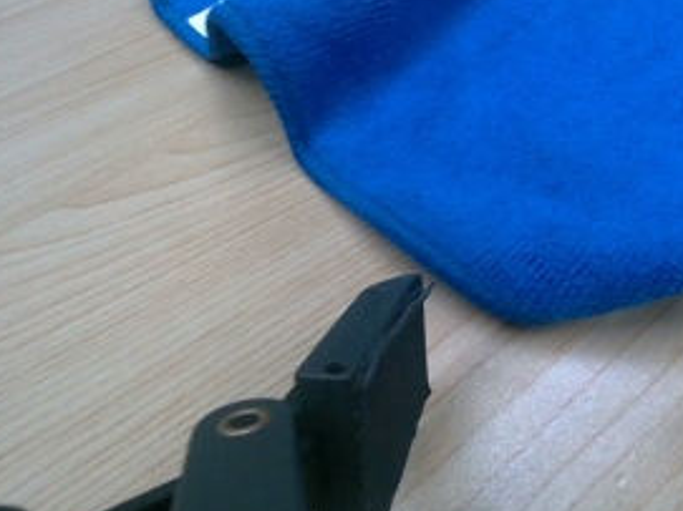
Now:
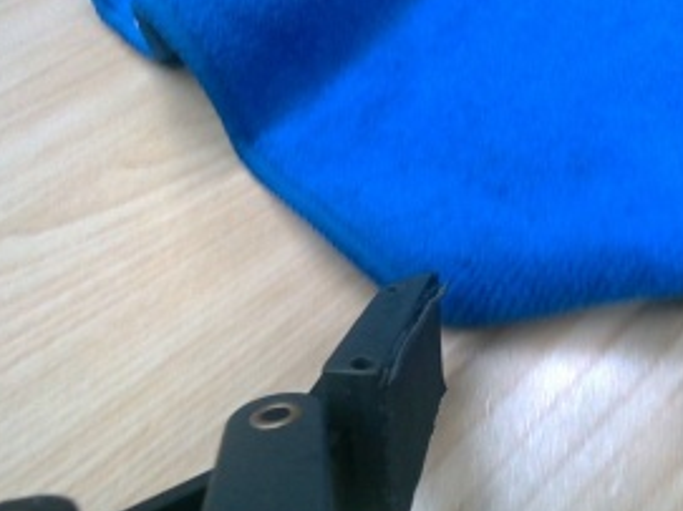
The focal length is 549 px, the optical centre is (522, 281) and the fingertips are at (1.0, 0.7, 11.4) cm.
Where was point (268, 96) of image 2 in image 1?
[327, 102]
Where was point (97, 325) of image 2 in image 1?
[137, 298]
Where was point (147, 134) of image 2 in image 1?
[194, 123]
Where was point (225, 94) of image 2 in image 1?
[287, 97]
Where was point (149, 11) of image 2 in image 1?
[225, 19]
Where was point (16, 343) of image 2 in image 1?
[59, 309]
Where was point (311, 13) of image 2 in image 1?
[368, 27]
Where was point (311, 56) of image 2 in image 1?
[367, 67]
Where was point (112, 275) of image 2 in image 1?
[153, 252]
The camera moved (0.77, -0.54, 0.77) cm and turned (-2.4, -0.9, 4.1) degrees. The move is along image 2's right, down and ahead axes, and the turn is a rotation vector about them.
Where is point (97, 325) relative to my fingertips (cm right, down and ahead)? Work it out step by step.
In image 1: (137, 298)
Lens distortion: small
Without the rotation = (137, 298) rotated by (2.4, 0.9, -4.1) degrees = (152, 302)
Disparity in x = 152 − 97 = 55 px
Pixels from centre = 152 − 522 = -370 px
Depth = (focal length × move right − pixels from centre × move ahead) / disparity = (549 × 0.77 − (-370) × 0.77) / 55 = (422.73 − (-284.9)) / 55 = 707.63 / 55 = 12.9 cm
Right of the camera = (x − centre x) × depth / focal length = (97 − 522) × 12.9 / 549 = -10.0 cm
Down from the camera = (y − centre y) × depth / focal length = (325 − 281) × 12.9 / 549 = 1.0 cm
From the fingertips = (right, down, depth) − fingertips = (-10.0, 1.0, 12.9) − (1.0, 0.7, 11.4) = (-11.0, 0.3, 1.5) cm
Between the fingers? no
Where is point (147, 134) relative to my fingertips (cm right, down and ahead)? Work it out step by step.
In image 1: (194, 123)
Lens distortion: small
Without the rotation = (194, 123) rotated by (2.4, 0.9, -4.1) degrees = (190, 123)
Disparity in x = 190 − 147 = 43 px
Pixels from centre = 190 − 522 = -332 px
Depth = (focal length × move right − pixels from centre × move ahead) / disparity = (549 × 0.77 − (-332) × 0.77) / 43 = (422.73 − (-255.64)) / 43 = 678.37 / 43 = 15.8 cm
Right of the camera = (x − centre x) × depth / focal length = (147 − 522) × 15.8 / 549 = -10.8 cm
Down from the camera = (y − centre y) × depth / focal length = (134 − 281) × 15.8 / 549 = -4.2 cm
From the fingertips = (right, down, depth) − fingertips = (-10.8, -4.2, 15.8) − (1.0, 0.7, 11.4) = (-11.8, -4.9, 4.4) cm
Between the fingers? no
